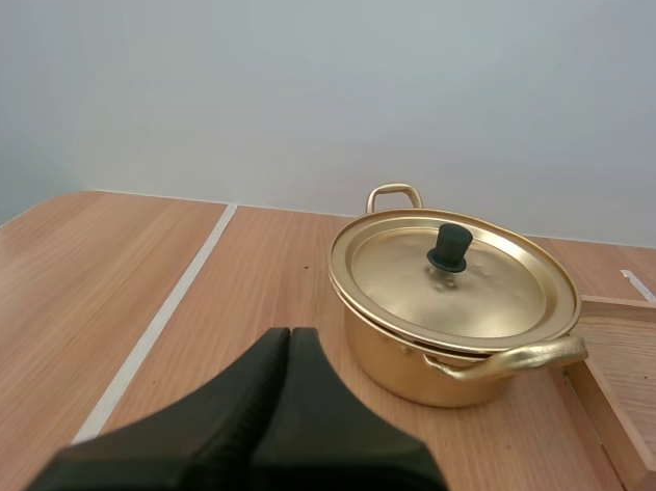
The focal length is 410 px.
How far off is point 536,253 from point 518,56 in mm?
207

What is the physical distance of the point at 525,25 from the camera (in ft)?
1.212

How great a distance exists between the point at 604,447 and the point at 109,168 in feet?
1.785

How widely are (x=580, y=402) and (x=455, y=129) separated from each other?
281 millimetres

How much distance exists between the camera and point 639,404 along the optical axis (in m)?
0.267

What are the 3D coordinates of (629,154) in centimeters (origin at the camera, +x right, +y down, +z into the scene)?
(32.3, -9.8, 42.2)

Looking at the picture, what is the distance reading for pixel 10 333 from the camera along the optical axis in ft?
0.969

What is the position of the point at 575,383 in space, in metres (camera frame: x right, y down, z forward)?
(0.178, 0.100, 0.284)

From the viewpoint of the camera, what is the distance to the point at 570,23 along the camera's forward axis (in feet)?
1.198

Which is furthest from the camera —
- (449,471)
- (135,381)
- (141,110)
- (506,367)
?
(141,110)

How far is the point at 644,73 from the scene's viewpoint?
1.251 ft

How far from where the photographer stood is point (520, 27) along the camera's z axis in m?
0.371

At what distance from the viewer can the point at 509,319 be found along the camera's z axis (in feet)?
0.781

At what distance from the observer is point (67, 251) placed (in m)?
0.388

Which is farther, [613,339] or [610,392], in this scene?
[613,339]

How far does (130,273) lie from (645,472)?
1.293ft

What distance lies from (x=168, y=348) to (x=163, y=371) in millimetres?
21

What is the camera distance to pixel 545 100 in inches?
15.83

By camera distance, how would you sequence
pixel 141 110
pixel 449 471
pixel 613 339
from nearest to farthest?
pixel 449 471
pixel 613 339
pixel 141 110

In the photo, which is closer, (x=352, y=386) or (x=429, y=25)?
(x=352, y=386)

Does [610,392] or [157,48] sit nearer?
[610,392]

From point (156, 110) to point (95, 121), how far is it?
3.02 inches

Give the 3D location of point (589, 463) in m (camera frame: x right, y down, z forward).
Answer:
(0.158, 0.132, 0.238)
